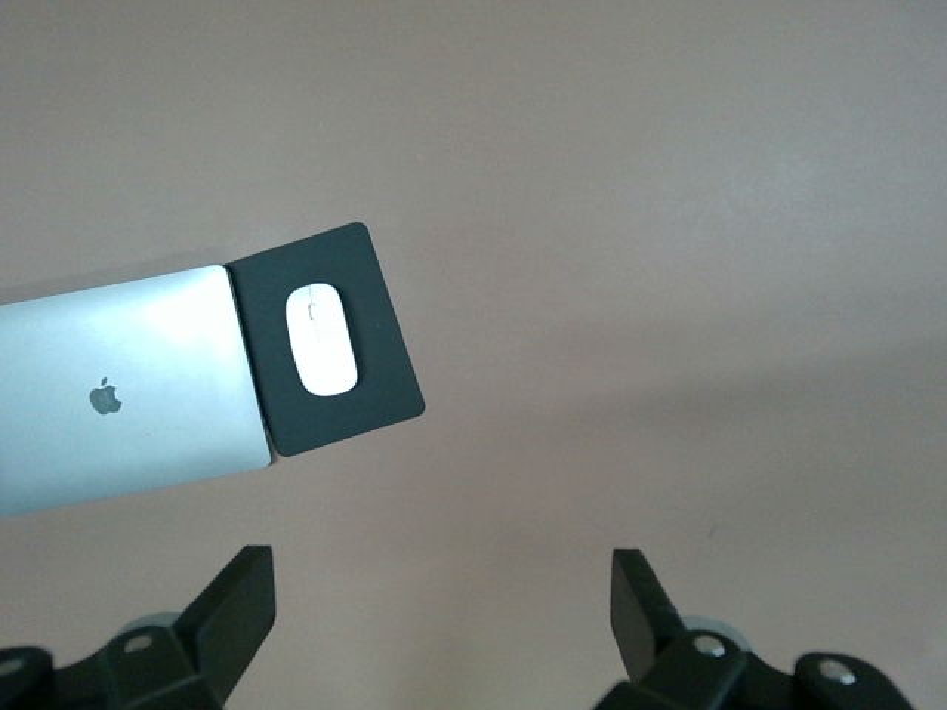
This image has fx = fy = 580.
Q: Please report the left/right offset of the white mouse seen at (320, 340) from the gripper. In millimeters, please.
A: Left: 148 millimeters.
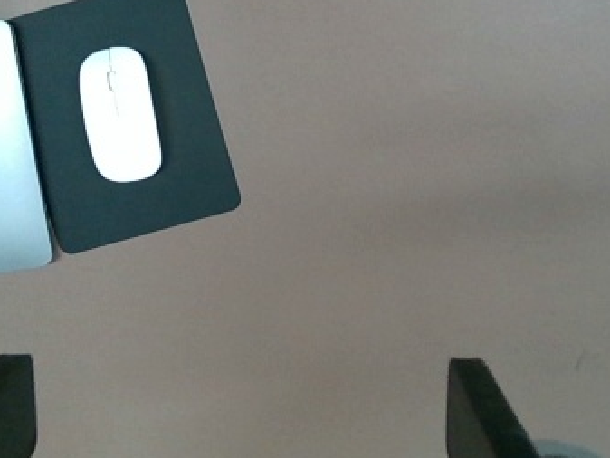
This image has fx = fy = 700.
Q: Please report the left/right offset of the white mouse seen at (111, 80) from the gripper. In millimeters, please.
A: Left: 134 millimeters.
